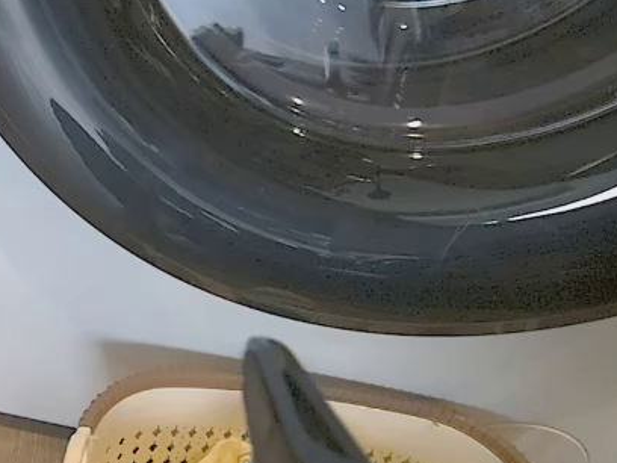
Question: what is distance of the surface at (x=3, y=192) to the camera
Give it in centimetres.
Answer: 40.7cm from the camera.

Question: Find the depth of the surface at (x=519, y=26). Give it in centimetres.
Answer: I'd say 38.9cm.

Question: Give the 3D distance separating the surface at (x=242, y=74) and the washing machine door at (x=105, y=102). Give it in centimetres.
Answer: It's about 7.3cm.

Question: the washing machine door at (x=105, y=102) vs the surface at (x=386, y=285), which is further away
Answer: The more distant is the surface at (x=386, y=285).

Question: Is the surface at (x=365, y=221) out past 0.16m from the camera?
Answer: Yes

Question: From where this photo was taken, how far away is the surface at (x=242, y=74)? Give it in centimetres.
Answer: It's roughly 38.4cm from the lens.

